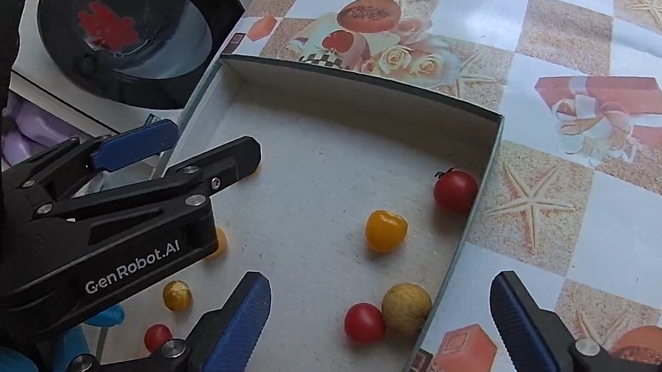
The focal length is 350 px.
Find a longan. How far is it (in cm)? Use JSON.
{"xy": [405, 307], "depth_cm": 15.3}
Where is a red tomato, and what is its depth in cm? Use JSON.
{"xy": [456, 190], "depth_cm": 16.8}
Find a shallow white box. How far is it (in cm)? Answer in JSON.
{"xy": [366, 83], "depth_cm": 19.2}
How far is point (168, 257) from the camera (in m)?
0.09
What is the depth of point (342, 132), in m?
0.22
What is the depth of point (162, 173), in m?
0.22
